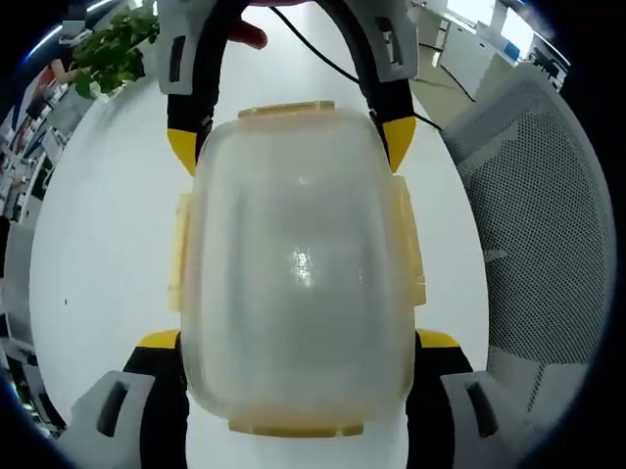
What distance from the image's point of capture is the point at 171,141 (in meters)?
0.096

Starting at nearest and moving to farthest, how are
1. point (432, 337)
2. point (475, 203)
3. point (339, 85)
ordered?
point (432, 337) → point (475, 203) → point (339, 85)

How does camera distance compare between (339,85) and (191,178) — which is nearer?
(191,178)

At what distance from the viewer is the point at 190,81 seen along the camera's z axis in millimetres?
67

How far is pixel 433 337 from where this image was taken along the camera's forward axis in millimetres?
83

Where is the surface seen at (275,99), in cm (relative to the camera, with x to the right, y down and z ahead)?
(-4.5, -17.0, 21.8)

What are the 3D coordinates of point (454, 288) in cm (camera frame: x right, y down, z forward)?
(12.4, 4.7, 14.7)

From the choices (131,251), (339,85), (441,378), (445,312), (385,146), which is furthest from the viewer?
(339,85)

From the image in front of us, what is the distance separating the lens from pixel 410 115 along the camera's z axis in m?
0.090

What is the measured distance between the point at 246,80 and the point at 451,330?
1.303ft

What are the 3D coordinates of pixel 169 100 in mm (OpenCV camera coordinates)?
(-76, -72, 73)

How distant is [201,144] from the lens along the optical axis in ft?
0.345

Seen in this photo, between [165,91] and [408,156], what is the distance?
0.213 m

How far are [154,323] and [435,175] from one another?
1.039 feet

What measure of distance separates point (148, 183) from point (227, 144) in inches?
6.75

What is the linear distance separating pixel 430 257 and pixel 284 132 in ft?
0.487

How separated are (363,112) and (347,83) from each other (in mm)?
68

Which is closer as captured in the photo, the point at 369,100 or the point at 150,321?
the point at 369,100

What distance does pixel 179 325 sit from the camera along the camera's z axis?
0.142m

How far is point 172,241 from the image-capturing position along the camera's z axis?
0.166 m

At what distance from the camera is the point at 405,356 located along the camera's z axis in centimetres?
7.1

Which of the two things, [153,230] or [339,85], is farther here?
[339,85]

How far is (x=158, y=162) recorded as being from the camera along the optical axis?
0.198 m
